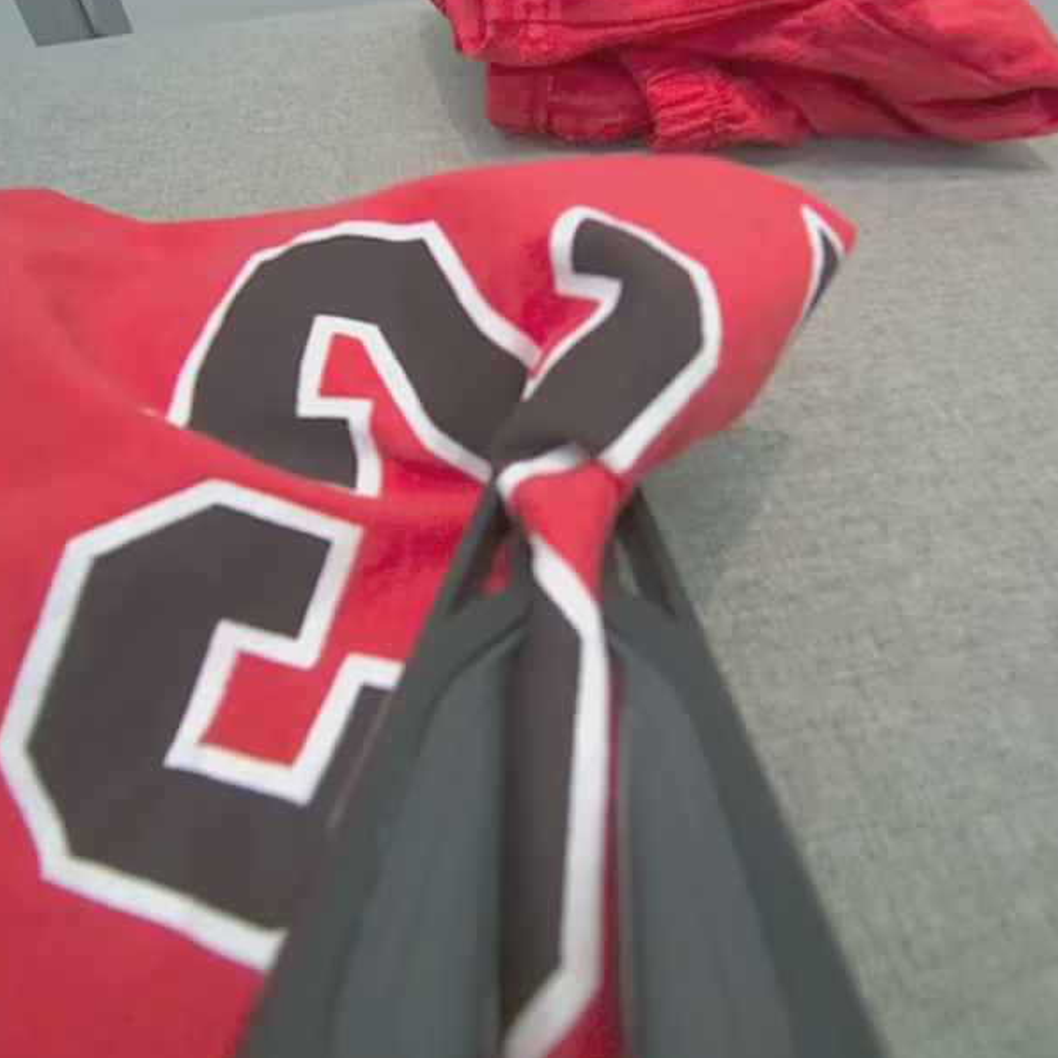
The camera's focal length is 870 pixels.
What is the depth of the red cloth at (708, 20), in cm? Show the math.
True size ≈ 14.7 cm
Edges: (443, 11), (1049, 32)
Size in pixels = √((1049 - 443)² + (32 - 11)²) = 606 px
Distance = focal length × true size / size in pixels = 870 × 14.7 / 606 = 21.1 cm
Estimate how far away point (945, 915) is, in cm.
11.3
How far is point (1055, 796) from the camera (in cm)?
12.3
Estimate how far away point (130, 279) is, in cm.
16.9
